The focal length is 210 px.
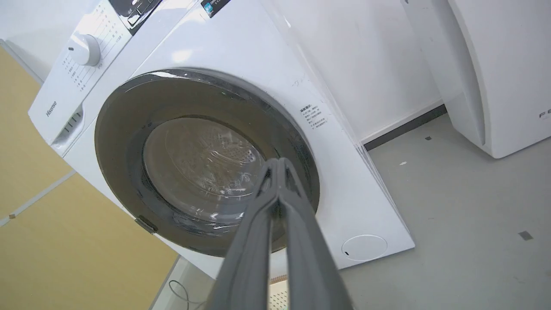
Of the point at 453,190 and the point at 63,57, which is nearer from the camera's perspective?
the point at 63,57

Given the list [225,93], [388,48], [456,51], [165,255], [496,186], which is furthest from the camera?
[165,255]

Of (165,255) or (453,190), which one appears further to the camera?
(165,255)

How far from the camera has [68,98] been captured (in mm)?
433

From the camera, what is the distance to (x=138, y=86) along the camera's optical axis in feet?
1.15

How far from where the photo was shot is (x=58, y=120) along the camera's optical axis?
46.3 centimetres

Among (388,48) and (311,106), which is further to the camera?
(388,48)

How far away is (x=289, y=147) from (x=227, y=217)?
31.6 centimetres

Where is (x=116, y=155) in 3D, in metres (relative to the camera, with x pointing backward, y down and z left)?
(-0.447, 0.006, 0.339)

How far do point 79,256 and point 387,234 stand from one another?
117.1cm

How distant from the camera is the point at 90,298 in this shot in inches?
32.24

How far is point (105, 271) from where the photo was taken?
0.90m

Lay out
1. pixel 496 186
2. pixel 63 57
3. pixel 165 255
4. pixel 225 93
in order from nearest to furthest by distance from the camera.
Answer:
pixel 225 93 → pixel 63 57 → pixel 496 186 → pixel 165 255

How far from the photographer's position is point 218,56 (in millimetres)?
347

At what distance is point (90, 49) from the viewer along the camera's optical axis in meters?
0.36

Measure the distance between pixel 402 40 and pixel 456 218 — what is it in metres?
0.60

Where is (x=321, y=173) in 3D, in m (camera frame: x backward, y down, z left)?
(-0.439, 0.043, -0.097)

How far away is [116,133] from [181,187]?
0.650 feet

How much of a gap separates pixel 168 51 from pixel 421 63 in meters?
0.83

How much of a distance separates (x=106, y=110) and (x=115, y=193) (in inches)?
9.09

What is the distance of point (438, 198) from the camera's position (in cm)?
60.8

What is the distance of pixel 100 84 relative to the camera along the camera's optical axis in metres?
0.41

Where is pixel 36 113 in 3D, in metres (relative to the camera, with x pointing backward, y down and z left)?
(-0.470, -0.093, 0.559)
